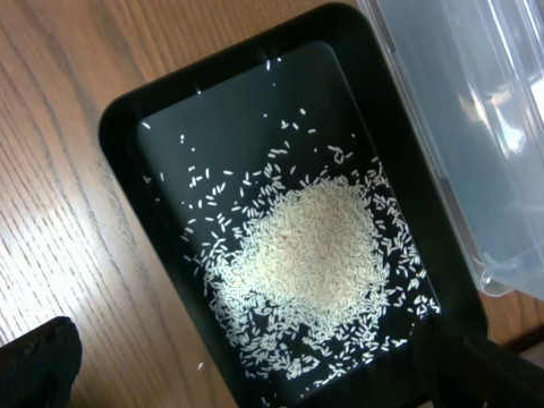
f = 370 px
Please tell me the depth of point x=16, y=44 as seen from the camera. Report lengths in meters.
0.229

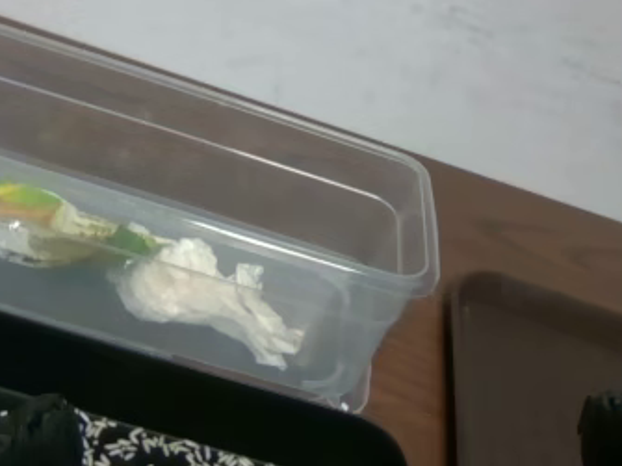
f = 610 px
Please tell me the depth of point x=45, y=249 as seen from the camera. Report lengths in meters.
0.301

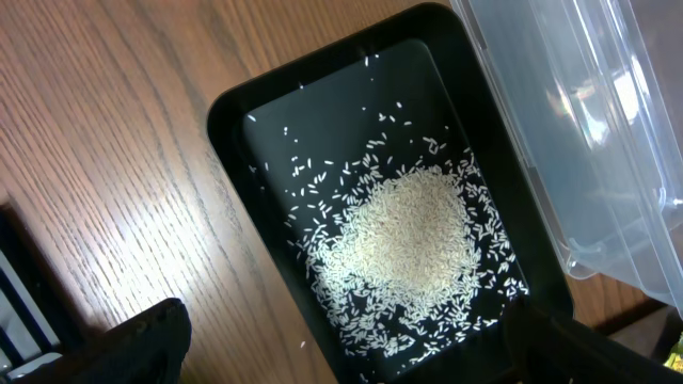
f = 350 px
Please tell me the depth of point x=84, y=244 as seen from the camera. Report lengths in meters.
0.249

